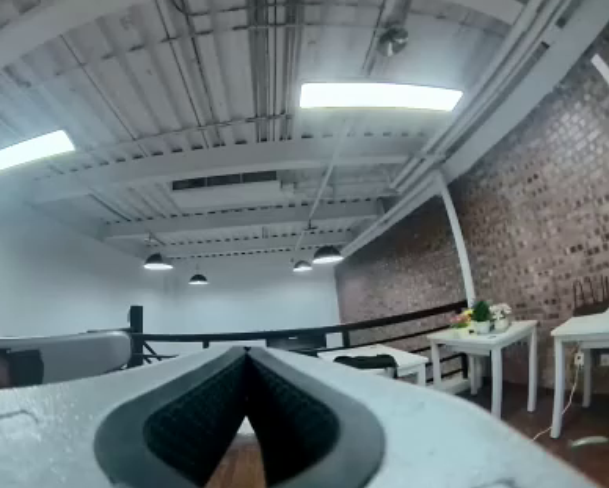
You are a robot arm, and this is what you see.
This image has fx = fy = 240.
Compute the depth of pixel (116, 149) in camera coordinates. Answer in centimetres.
199.8 centimetres.

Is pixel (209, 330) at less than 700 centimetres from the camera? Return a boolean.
True

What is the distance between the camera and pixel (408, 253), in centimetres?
400.8 centimetres.

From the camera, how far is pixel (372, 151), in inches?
104.8 inches.

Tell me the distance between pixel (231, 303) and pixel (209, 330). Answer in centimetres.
89.5 centimetres.

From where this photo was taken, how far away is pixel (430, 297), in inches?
136.9 inches.

